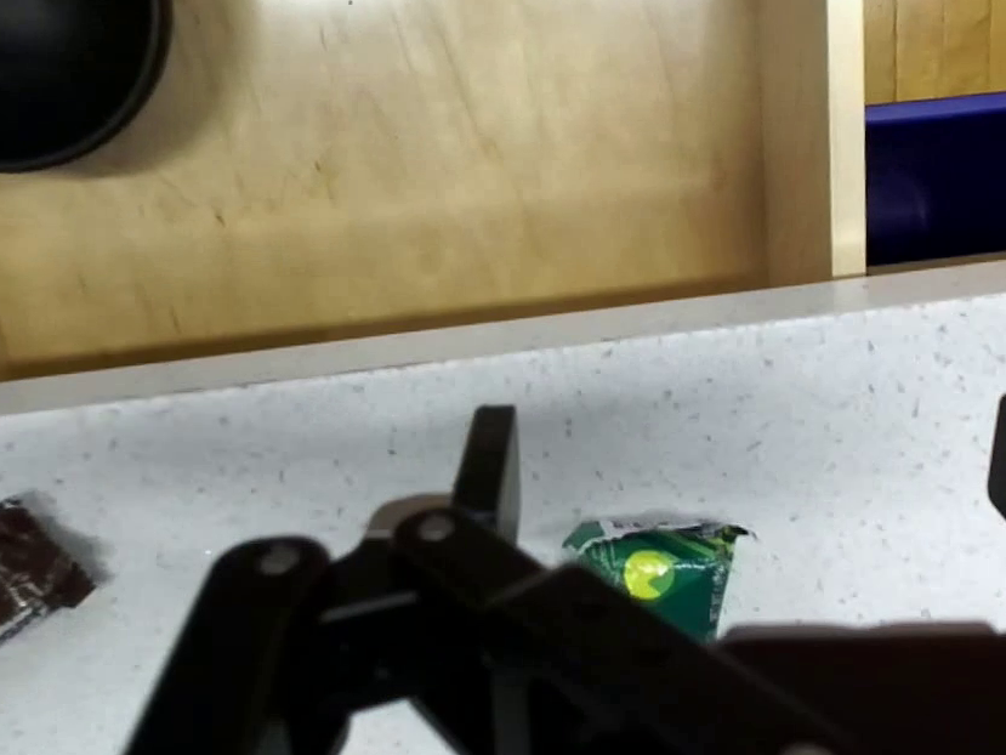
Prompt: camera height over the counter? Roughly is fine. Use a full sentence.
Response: The camera is 0.24 m above the counter.

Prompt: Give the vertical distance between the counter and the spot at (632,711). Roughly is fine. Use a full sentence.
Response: Relative to the counter, the height of the spot at (632,711) is 0.18 m.

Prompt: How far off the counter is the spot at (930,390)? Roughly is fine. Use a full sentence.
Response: The spot at (930,390) is 0.00 m above the counter.

